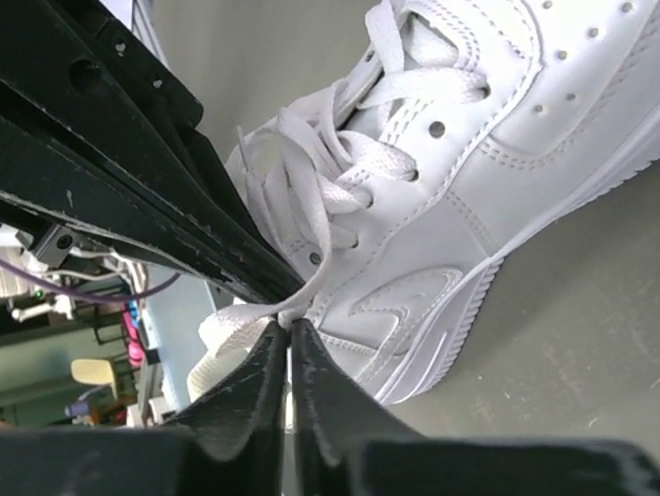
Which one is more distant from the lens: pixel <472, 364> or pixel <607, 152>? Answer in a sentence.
Seen from the camera, of pixel <472, 364> and pixel <607, 152> the further one is pixel <472, 364>.
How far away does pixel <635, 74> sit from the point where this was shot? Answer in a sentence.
The distance between the lens and pixel <635, 74> is 11.7 cm.
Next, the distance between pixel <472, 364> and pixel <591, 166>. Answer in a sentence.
The segment joining pixel <472, 364> and pixel <591, 166> has a length of 12.8 cm.
